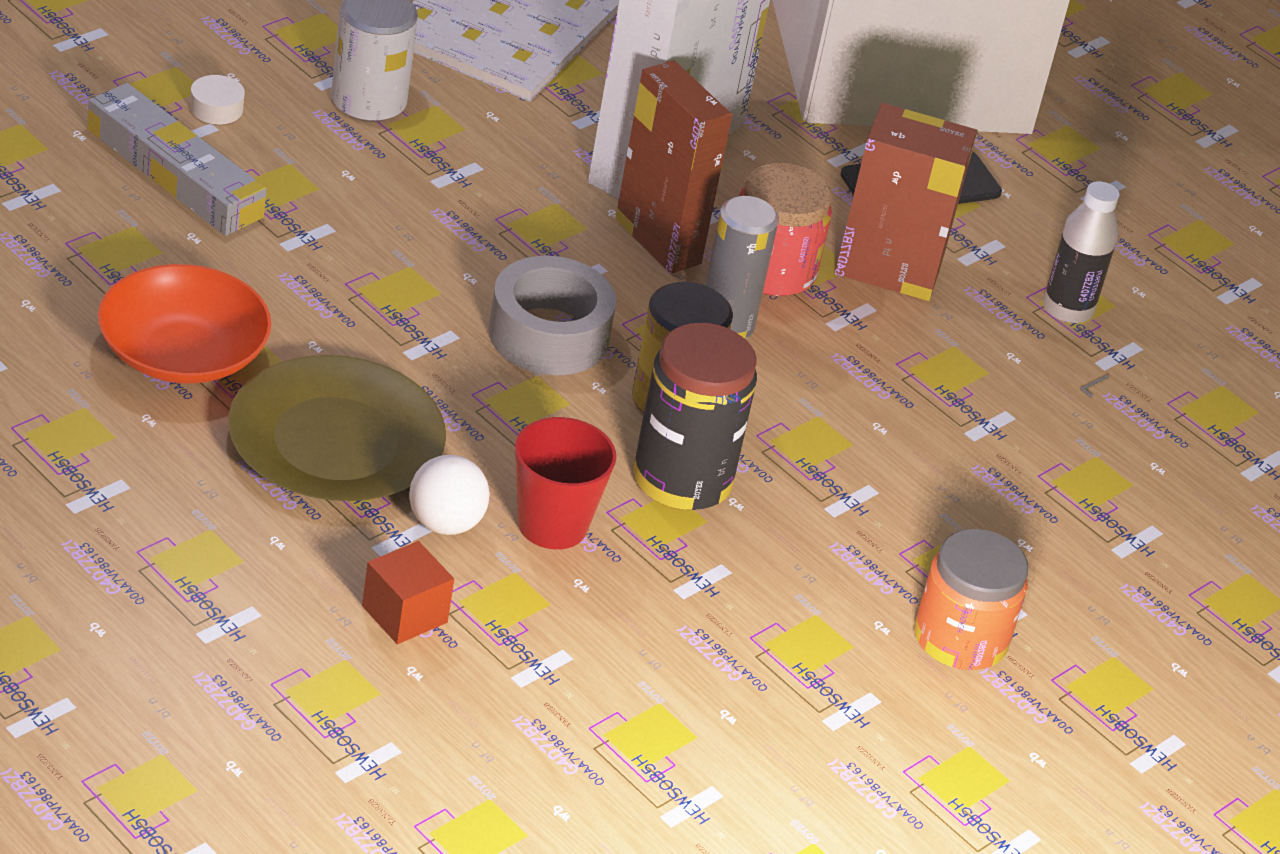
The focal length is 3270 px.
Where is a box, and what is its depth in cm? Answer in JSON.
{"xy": [176, 159], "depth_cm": 300.9}
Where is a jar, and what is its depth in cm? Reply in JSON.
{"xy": [695, 416], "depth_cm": 273.1}
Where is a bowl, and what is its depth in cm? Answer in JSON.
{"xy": [184, 322], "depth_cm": 288.9}
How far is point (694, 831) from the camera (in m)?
2.54
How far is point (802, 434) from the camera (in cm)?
290.6
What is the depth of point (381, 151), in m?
3.12
